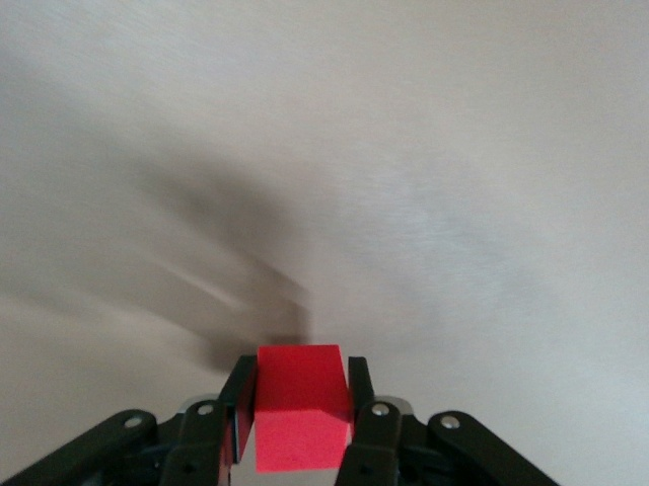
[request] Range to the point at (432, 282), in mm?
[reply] 181 mm
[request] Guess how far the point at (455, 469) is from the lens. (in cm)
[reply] 10.0 cm
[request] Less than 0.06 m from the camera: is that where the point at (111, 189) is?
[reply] nope
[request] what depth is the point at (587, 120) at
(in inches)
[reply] 6.5 in
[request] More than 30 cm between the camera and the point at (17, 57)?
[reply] nope
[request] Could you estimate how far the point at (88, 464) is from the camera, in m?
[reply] 0.092 m
